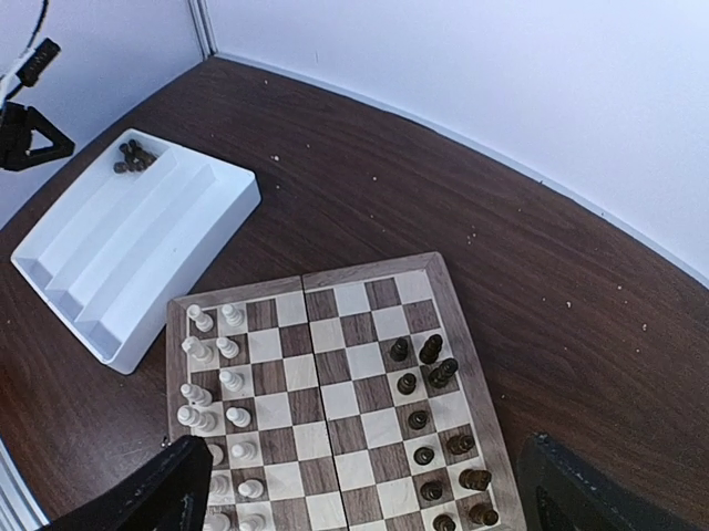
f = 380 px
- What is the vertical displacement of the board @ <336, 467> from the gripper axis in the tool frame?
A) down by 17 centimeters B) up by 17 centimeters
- A
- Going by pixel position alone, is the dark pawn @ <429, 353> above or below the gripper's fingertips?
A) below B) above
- B
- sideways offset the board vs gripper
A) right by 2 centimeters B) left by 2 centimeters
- B
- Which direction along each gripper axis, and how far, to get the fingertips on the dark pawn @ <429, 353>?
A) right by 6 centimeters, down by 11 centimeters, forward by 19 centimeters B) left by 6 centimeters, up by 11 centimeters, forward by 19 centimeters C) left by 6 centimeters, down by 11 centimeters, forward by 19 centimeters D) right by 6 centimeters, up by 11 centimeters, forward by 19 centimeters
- A
